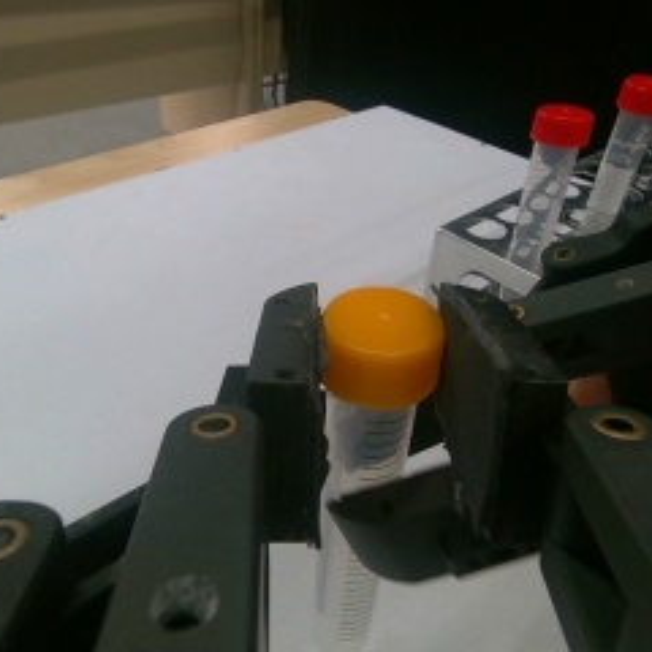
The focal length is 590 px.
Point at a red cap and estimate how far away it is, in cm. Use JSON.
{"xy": [563, 120], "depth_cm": 21.7}
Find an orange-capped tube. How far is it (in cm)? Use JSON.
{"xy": [384, 324], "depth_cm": 9.9}
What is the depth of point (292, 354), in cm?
8.4
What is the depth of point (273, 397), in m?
0.08
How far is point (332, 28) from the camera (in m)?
1.39
